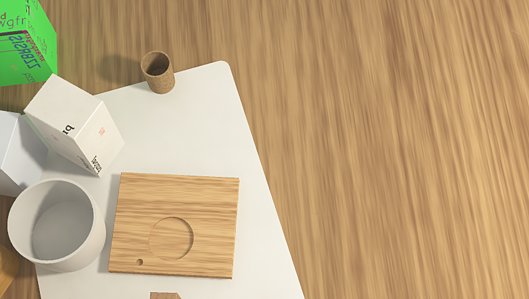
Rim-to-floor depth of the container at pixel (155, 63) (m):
0.035 m
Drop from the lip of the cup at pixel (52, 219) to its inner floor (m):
0.055 m
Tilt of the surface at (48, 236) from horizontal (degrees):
0°
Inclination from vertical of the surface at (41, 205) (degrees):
6°
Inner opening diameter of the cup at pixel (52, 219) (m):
0.078 m
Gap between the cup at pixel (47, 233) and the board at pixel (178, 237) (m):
0.007 m
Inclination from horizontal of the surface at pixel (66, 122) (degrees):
0°
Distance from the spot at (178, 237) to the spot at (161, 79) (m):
0.165 m
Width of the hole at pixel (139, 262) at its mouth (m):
0.007 m
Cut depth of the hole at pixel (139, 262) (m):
0.003 m
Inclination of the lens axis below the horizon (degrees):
68°
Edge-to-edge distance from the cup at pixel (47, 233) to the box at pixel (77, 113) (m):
0.026 m
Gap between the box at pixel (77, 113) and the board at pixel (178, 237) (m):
0.018 m
